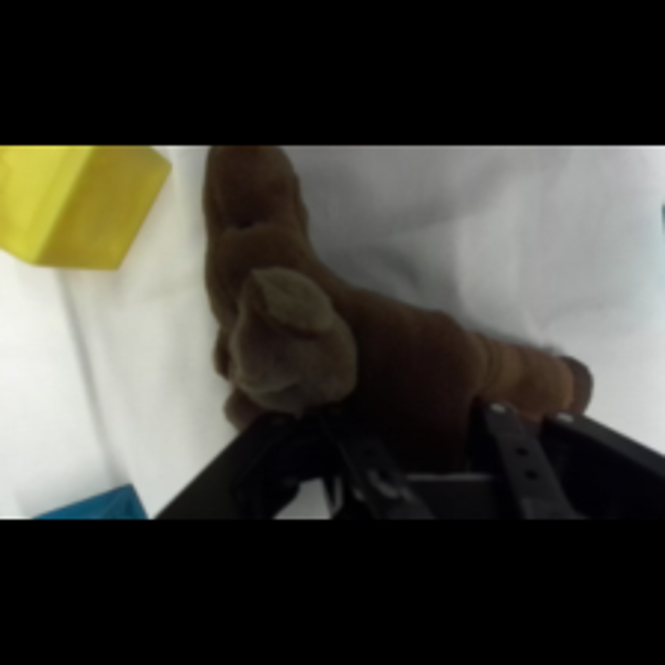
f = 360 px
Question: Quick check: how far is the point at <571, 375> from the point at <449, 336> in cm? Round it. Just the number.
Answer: 8

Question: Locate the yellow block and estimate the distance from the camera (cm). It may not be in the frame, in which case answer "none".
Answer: <81, 200>, 12 cm

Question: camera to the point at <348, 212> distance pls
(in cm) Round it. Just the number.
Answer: 17

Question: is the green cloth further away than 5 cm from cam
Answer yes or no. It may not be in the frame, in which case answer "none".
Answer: none

